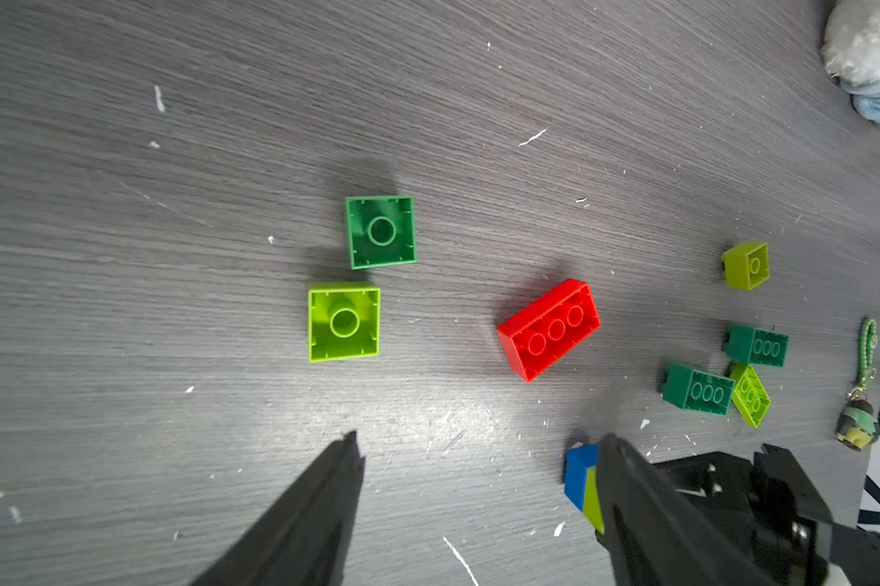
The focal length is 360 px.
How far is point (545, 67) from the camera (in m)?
0.23
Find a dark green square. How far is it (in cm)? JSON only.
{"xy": [379, 216], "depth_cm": 17.5}
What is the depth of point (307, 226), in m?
0.18
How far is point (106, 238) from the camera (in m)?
0.15
